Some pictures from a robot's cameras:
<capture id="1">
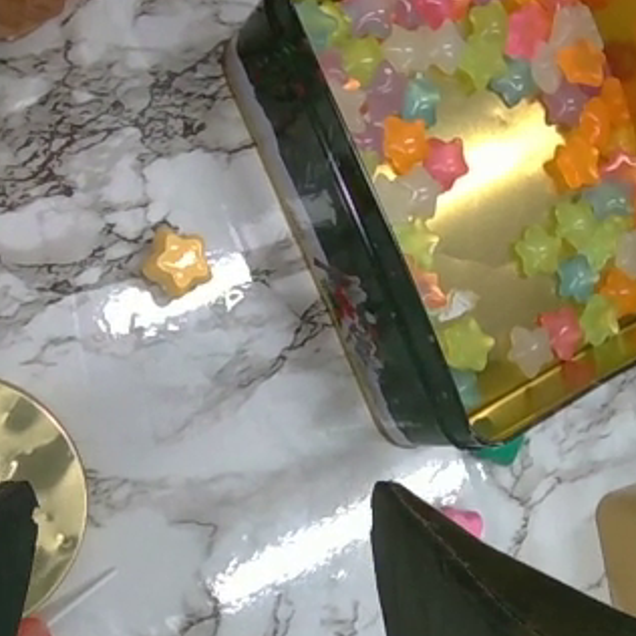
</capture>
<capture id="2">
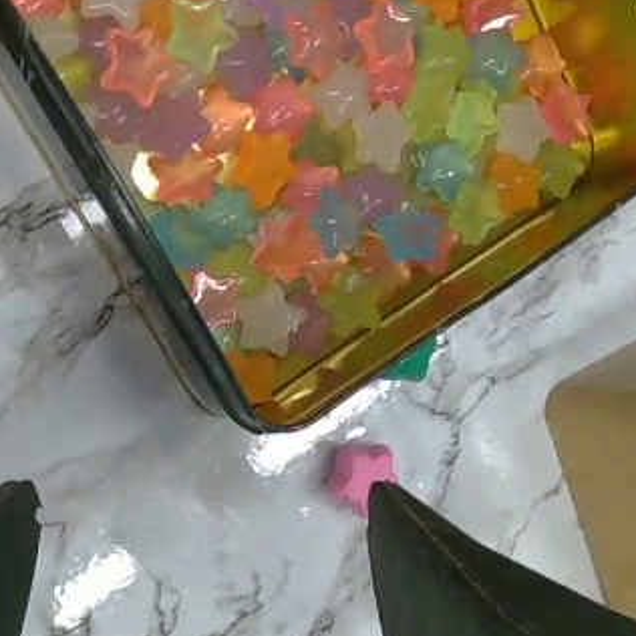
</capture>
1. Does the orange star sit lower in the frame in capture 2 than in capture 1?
no
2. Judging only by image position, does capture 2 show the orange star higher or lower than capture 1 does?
higher
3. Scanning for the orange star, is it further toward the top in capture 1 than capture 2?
no
